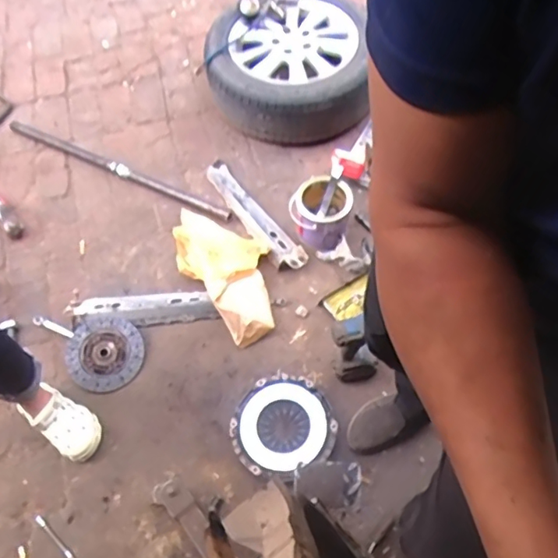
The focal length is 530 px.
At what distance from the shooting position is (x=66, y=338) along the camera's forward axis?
4.696 feet

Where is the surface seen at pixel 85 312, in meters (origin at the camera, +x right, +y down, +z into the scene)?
(-0.534, 0.091, 1.471)

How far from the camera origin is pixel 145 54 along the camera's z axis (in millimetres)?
2304

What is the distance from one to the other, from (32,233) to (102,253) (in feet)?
0.737

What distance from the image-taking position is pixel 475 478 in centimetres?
31.7

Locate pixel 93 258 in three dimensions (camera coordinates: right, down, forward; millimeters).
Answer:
(-556, -62, 1604)

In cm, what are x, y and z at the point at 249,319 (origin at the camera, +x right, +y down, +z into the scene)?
(-7.6, 10.5, 139.7)

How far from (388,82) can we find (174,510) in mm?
1072

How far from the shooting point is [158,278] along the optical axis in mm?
1546

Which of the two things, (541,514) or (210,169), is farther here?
(210,169)

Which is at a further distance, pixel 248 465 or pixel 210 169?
pixel 210 169

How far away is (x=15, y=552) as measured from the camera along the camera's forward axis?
1.200m

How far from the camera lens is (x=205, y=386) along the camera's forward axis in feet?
4.578

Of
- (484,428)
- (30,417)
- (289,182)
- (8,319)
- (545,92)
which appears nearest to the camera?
(545,92)

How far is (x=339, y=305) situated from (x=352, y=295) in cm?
4.7

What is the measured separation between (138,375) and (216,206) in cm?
59.4

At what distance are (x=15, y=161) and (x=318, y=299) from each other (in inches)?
45.23

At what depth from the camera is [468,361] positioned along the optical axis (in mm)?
342

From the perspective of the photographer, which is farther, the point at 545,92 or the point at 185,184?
the point at 185,184

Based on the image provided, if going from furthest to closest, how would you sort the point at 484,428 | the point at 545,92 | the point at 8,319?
1. the point at 8,319
2. the point at 484,428
3. the point at 545,92

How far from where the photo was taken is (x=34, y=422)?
4.069 feet

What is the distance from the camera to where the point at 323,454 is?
126.9cm

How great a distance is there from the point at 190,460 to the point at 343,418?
388 mm
